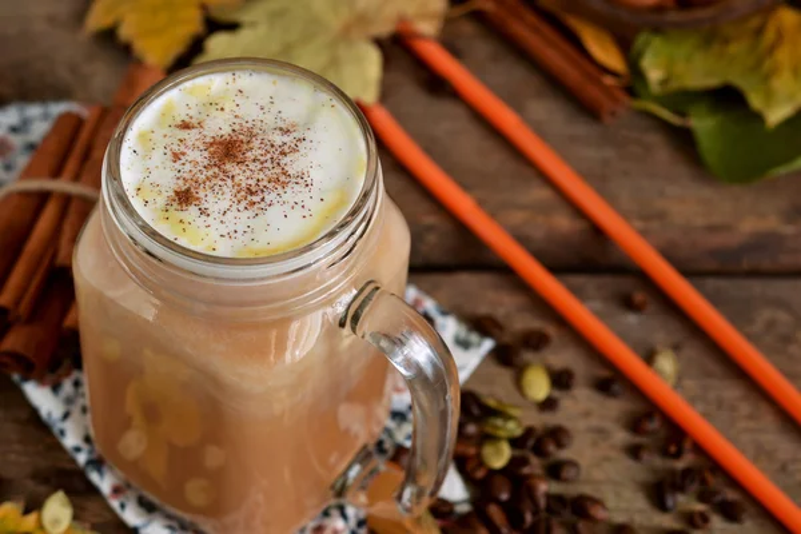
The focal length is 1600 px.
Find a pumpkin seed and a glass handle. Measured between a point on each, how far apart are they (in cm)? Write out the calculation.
Pumpkin seed: pixel (501, 406), depth ≈ 51.1 cm
Glass handle: pixel (421, 383), depth ≈ 41.3 cm
Gap in the image plane ≈ 3.1 cm
Depth gap = 51.1 − 41.3 = 9.8 cm
Distance = √(gap in the image plane² + depth gap²) = √(3.1² + 9.8²) = 10.3 cm
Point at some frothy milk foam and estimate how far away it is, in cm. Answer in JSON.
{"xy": [243, 164], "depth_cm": 40.8}
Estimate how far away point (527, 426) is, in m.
0.516
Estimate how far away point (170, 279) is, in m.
0.396
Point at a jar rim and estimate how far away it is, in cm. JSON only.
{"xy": [234, 263], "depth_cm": 38.2}
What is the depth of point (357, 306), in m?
0.402
